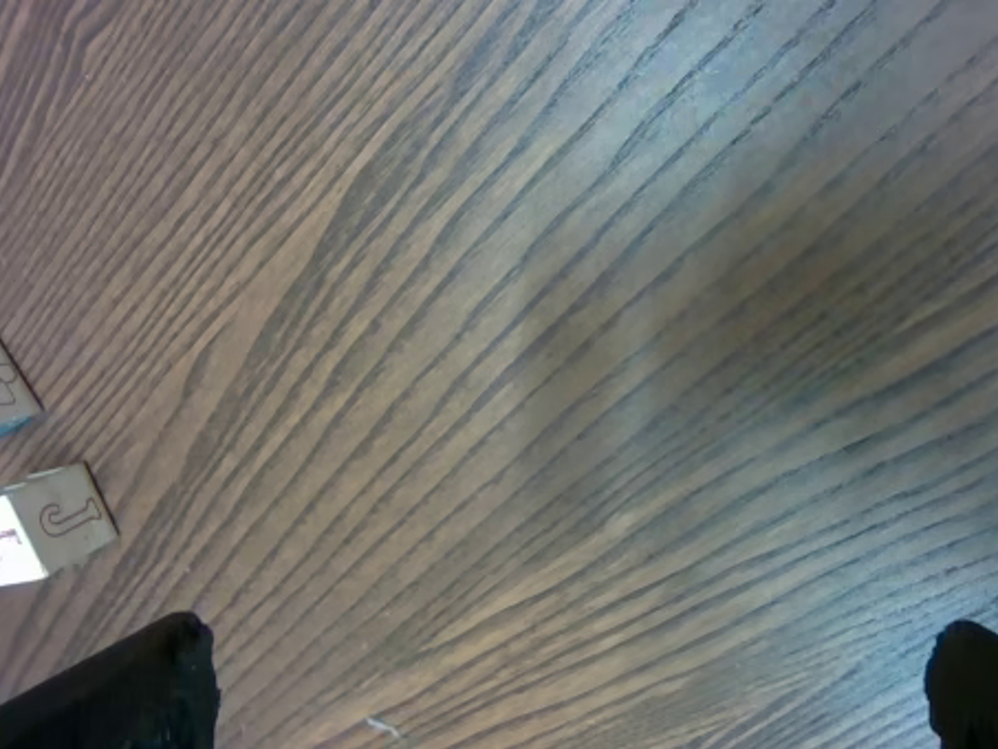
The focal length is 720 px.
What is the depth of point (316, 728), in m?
0.265
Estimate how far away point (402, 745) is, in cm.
25.6
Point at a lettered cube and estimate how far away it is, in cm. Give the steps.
Position in the image: (38, 525)
Endpoints: (17, 485), (50, 572)
Apparent size = sqrt((50 - 17)^2 + (572 - 485)^2) = 93 px
Real size: about 3.0 cm
Depth = focal length * real size / apparent size = 720 * 3.0 / 93 = 23.2 cm
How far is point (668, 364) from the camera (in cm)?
18.8
